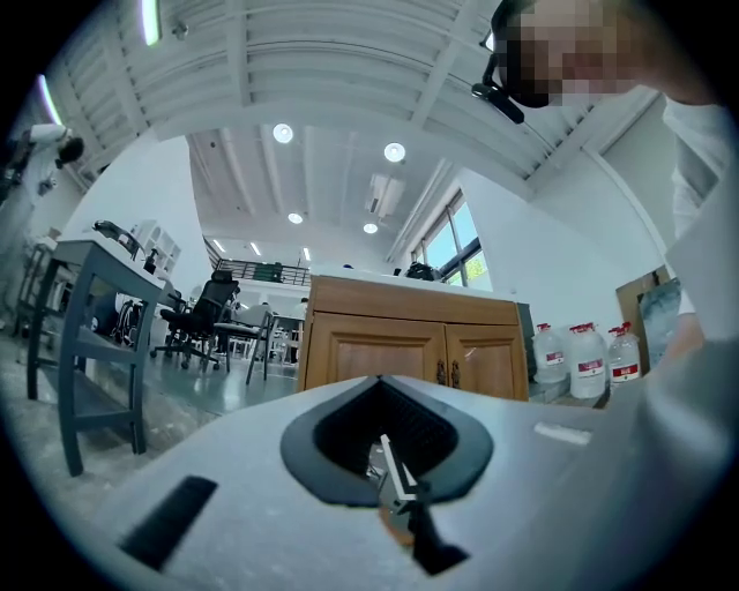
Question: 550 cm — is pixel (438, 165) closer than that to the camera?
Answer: Yep.

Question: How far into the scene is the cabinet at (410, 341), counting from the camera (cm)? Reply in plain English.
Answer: Relative to the camera, the cabinet at (410, 341) sits at a depth of 33.3 cm.

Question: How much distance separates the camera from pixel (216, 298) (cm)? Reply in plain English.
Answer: The distance between the lens and pixel (216, 298) is 154.9 cm.

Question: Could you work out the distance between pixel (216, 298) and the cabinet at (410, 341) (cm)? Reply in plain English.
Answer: Going straight from pixel (216, 298) to the cabinet at (410, 341) covers 219.8 cm.

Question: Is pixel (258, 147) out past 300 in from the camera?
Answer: Nope.

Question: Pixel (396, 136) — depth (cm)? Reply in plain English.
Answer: Pixel (396, 136) has a depth from the camera of 146.1 cm.

